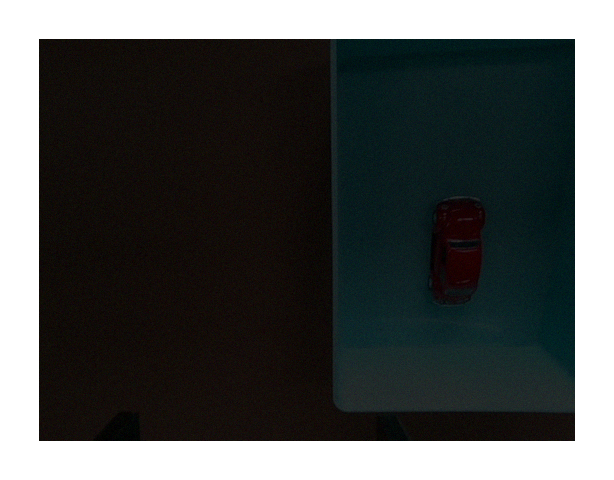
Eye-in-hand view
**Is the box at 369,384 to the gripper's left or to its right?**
right

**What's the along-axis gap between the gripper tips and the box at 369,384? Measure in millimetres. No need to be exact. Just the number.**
231

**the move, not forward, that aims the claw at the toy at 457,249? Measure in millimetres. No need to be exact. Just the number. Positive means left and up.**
(-176, 59)

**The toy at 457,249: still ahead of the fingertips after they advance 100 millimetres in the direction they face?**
Yep.

